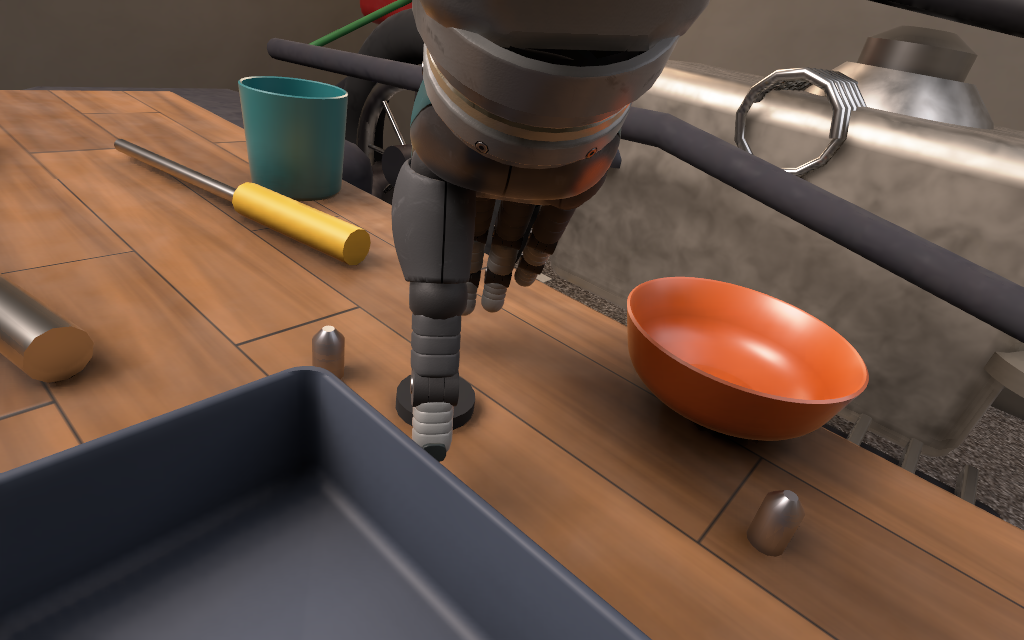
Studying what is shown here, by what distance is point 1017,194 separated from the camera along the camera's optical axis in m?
0.875

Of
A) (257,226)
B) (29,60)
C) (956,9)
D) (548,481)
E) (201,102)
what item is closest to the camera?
(548,481)

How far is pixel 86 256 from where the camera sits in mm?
361

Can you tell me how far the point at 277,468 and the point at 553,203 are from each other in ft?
0.467

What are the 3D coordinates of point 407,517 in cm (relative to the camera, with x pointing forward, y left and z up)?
(17.2, 3.2, -6.1)

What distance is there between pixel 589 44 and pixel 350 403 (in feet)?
0.400

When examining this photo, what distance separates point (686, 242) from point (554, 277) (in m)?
1.046

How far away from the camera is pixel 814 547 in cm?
24.5

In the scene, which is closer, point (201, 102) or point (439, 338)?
point (439, 338)

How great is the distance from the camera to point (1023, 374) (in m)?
0.896

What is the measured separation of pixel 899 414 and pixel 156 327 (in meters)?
1.221

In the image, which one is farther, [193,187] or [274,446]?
[193,187]

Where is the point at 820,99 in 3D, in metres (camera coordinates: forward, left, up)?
(1.059, -0.585, 0.418)

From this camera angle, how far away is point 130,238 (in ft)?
1.285

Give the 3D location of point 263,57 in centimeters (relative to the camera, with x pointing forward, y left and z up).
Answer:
(235.0, 104.5, 110.4)

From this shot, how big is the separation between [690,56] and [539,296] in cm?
223.2

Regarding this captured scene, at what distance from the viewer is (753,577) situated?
226 mm

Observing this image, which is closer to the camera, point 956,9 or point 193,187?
point 193,187

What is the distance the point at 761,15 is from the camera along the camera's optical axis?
205.4cm

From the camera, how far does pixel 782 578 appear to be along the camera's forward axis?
22.8 centimetres

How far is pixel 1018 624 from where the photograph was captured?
227mm

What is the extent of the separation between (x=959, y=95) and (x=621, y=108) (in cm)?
128.5

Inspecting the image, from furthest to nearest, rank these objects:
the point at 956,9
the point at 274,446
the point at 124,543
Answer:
the point at 956,9
the point at 274,446
the point at 124,543
